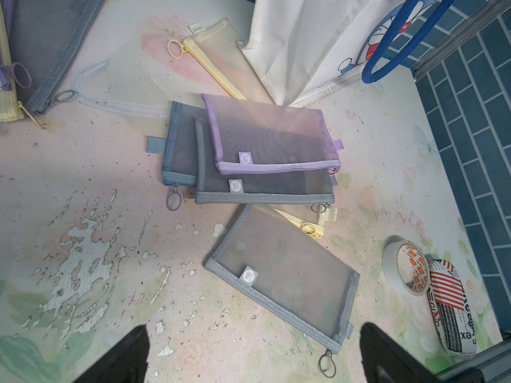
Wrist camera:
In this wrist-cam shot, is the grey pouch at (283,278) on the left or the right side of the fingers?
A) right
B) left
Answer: A
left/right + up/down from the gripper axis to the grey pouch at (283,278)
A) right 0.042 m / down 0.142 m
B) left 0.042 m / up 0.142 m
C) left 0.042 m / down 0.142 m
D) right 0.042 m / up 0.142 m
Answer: A
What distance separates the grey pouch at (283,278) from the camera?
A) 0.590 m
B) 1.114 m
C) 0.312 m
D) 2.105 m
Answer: C
